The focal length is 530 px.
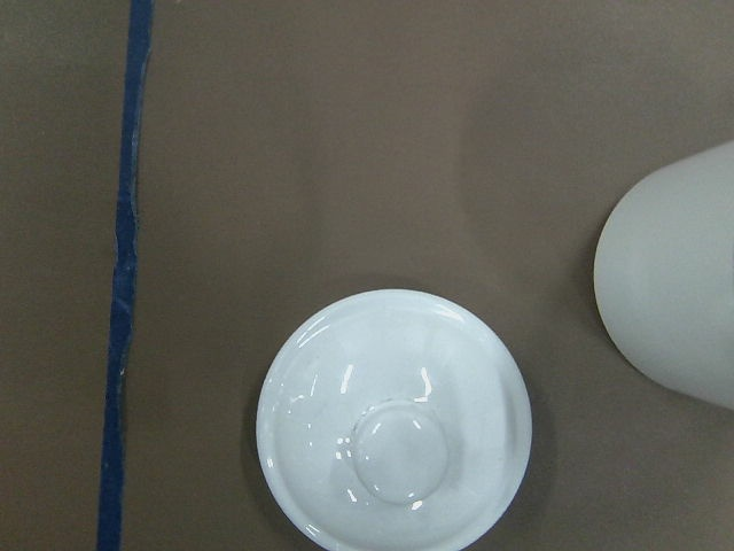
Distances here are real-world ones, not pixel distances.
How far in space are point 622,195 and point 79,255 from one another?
8.95 inches

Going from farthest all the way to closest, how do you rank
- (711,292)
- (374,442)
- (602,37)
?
(602,37), (374,442), (711,292)

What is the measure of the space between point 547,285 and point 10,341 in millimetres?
223

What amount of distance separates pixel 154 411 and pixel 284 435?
58mm

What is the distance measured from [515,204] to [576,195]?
0.03 meters

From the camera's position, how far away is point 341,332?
20.7 cm

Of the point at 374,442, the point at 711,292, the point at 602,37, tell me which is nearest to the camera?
the point at 711,292

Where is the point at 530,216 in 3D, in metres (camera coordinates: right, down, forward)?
(0.068, -0.026, 0.223)

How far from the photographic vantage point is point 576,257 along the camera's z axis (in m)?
0.22

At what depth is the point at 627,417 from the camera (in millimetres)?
222

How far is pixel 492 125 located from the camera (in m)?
0.22

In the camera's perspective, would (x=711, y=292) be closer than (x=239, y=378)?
Yes

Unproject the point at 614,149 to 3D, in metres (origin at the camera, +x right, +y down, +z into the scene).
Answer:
(0.104, -0.054, 0.224)

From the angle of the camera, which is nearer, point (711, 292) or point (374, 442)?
point (711, 292)

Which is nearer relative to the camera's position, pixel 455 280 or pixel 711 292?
pixel 711 292

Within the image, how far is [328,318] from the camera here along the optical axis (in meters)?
0.21

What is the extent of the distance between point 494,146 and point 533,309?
0.07m

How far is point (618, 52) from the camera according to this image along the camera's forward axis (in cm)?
22.4

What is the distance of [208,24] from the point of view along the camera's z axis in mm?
221

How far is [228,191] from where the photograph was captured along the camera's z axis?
0.22 m

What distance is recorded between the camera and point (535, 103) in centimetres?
22.4

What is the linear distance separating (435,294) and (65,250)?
154mm

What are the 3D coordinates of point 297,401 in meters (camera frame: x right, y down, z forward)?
(-0.027, 0.048, 0.205)
